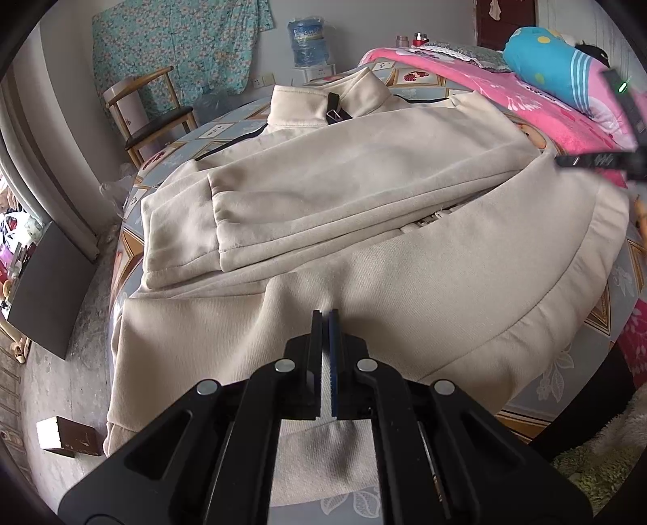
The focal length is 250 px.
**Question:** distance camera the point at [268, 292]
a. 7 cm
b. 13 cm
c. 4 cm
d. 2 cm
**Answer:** b

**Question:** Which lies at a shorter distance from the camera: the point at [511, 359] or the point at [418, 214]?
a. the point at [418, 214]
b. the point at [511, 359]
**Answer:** b

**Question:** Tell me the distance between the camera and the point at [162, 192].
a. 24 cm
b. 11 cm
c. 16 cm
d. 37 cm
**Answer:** a

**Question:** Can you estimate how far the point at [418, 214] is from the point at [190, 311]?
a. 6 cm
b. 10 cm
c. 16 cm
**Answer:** c

